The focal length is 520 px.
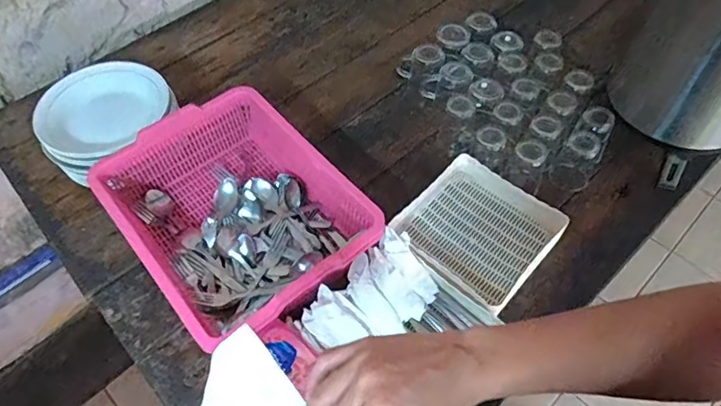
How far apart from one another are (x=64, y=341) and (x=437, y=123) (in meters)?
1.26

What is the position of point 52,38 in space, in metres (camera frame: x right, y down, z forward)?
(-0.651, -0.347, 1.097)

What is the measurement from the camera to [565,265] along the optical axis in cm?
85.3

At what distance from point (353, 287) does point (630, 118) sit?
2.064ft

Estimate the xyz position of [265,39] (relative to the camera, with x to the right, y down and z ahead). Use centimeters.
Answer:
(-22.0, -38.1, 121.0)

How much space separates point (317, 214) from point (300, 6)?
0.65 meters

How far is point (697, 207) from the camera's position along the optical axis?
66.75 inches

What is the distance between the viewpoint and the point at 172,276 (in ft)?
2.48

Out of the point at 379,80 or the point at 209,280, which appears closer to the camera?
the point at 209,280

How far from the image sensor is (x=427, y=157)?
3.234 ft

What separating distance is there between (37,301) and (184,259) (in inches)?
37.87

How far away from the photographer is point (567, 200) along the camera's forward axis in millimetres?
924

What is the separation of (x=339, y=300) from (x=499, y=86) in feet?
1.71

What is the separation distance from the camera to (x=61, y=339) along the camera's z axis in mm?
1530

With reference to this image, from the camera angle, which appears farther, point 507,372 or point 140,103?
point 140,103

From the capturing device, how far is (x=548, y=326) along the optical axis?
407mm

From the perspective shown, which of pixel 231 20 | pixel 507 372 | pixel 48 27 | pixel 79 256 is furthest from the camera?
pixel 231 20

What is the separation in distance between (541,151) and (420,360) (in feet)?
1.96

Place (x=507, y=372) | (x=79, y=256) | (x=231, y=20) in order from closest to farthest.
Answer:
(x=507, y=372) < (x=79, y=256) < (x=231, y=20)

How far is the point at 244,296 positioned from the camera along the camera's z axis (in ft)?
2.50

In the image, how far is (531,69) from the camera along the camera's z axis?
0.99 metres

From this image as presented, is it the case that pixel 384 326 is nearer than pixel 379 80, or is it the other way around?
pixel 384 326

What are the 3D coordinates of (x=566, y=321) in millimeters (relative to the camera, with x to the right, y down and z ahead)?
(162, 94, 409)
